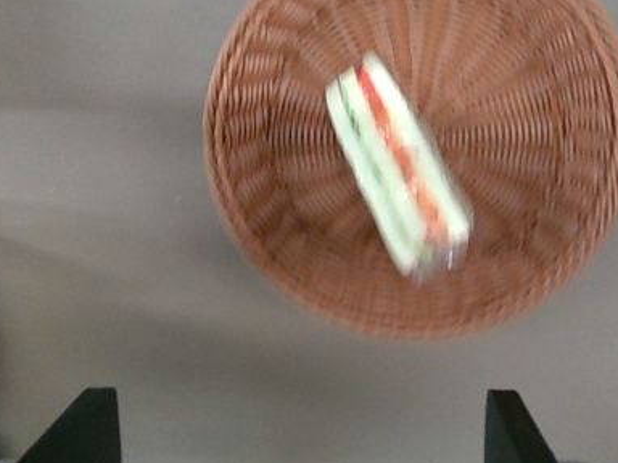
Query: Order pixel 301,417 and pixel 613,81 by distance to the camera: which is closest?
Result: Pixel 613,81 is the nearer one.
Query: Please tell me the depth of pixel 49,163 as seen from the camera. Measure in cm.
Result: I'd say 51.4 cm.
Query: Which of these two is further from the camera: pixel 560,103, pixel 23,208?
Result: Farther: pixel 23,208
